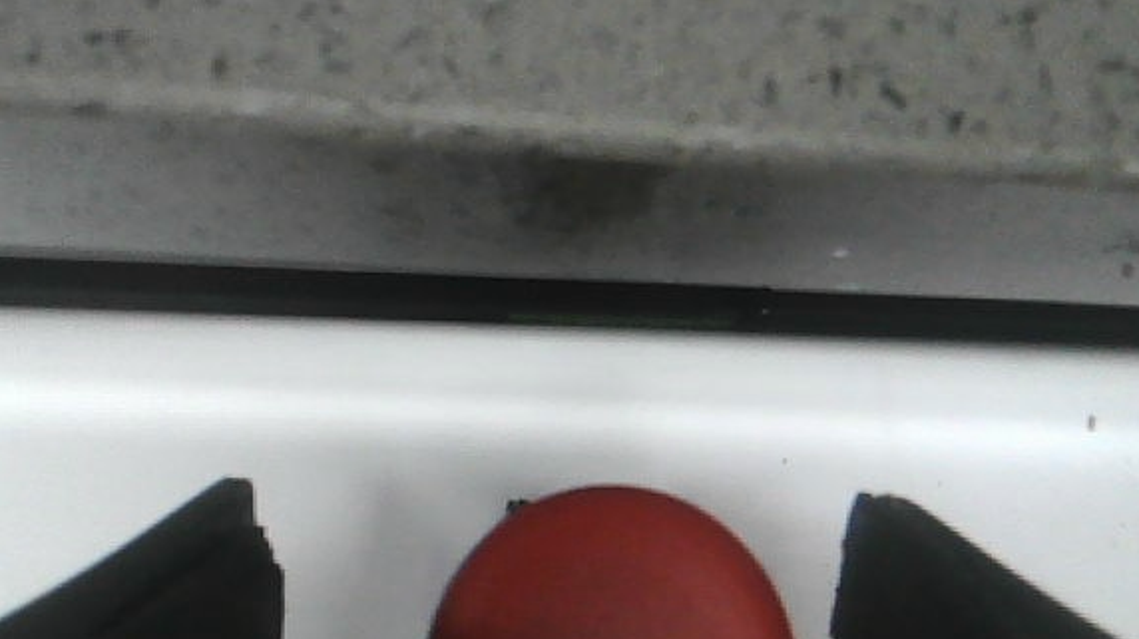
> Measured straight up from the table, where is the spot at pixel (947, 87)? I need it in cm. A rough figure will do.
Its height is 10 centimetres.
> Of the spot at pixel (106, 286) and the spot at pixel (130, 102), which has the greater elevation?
The spot at pixel (130, 102) is higher.
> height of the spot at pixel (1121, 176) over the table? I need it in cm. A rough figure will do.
Its height is 9 centimetres.
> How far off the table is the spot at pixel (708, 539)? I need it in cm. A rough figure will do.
It's 7 centimetres up.
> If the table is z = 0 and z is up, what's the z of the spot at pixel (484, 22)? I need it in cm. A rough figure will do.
It's 10 centimetres up.
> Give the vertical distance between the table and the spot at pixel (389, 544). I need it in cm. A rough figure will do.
It's 0 centimetres up.
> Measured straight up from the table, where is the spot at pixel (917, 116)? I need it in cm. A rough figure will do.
Its height is 10 centimetres.
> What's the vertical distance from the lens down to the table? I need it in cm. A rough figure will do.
It's 18 centimetres up.
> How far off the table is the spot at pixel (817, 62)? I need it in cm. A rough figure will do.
It's 10 centimetres up.
